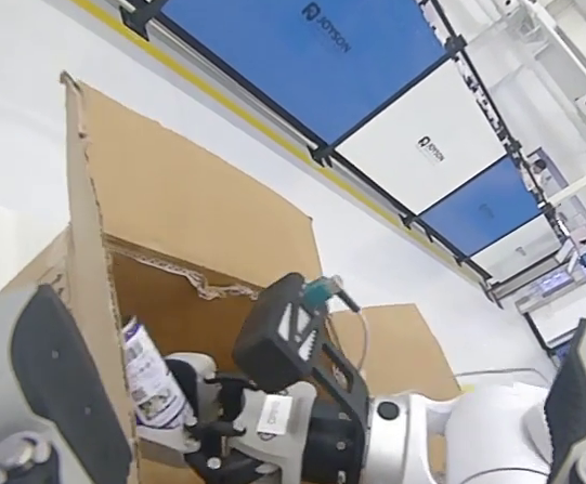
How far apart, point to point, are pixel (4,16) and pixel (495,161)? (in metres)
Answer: 3.26 m
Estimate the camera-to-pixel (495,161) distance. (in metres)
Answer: 3.90 m
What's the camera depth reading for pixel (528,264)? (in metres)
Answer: 5.25 m
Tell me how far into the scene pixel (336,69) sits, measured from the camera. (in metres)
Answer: 2.93 m
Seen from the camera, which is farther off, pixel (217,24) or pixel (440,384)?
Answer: pixel (217,24)
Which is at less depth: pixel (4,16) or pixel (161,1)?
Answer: pixel (4,16)
